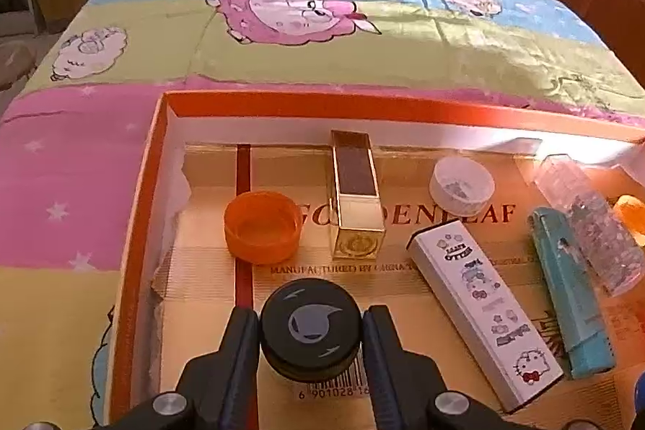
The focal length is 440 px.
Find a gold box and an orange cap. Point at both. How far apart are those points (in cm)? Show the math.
Gold box: pixel (356, 197), depth ~ 17.3 cm
Orange cap: pixel (263, 226), depth ~ 17.0 cm
Gap in the image plane ~ 3.8 cm
Depth gap = 17.3 - 17.0 = 0.3 cm
Distance = sqrt(gap in the image plane**2 + depth gap**2) = sqrt(3.8**2 + 0.3**2) = 3.8 cm
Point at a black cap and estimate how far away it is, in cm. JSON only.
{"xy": [309, 332], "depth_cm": 11.8}
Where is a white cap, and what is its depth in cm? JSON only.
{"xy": [462, 184], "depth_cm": 19.7}
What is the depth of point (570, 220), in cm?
19.7
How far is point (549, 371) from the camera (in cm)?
13.4
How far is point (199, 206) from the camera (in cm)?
18.3
